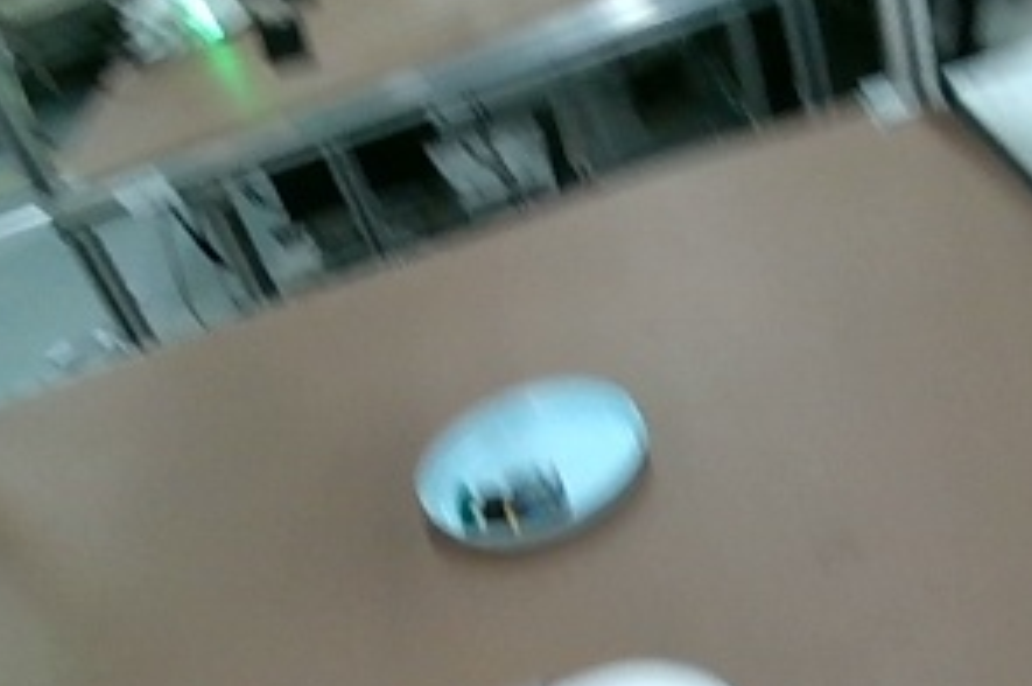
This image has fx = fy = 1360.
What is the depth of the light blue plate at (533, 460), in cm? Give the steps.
Actual size ≈ 18.3 cm
Edge pixels: (428, 519), (637, 414)
Size in pixels = sqrt((637 - 428)^2 + (519 - 414)^2) = 234 px
Distance from the camera = focal length * actual size / size in pixels = 1360 * 18.3 / 234 = 106.4 cm
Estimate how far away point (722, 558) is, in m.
0.926
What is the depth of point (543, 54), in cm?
201.7
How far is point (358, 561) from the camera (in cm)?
104.4
